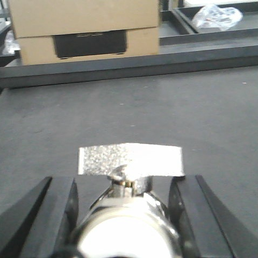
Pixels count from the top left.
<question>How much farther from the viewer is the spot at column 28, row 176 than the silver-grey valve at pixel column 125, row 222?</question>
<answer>It's 503 millimeters deeper.</answer>
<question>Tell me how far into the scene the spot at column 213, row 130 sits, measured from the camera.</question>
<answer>Its depth is about 695 millimeters.</answer>
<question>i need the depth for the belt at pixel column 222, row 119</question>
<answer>Depth: 733 millimeters.</answer>
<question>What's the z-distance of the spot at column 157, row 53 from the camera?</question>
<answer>About 939 millimeters.</answer>
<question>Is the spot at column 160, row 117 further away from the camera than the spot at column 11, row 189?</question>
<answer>yes</answer>
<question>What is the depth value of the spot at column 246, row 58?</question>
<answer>That's 966 millimeters.</answer>
